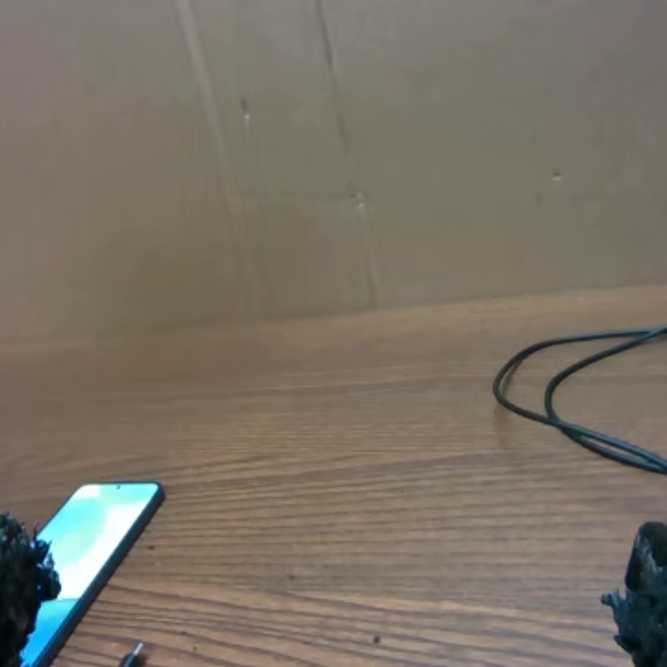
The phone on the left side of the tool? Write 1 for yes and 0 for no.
1
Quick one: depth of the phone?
The z-distance from the camera to the phone is 40.2 centimetres.
